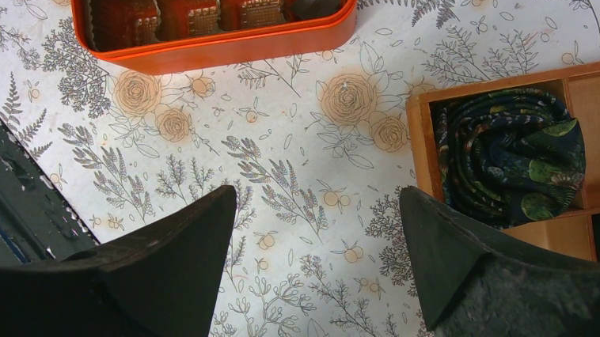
- Move the dark green patterned roll, not the camera: which way, horizontally, gets it centred in the image?
- left
- Does moving the gripper forward 3 cm result in the fingertips passing the dark green patterned roll? (yes/no)
- no
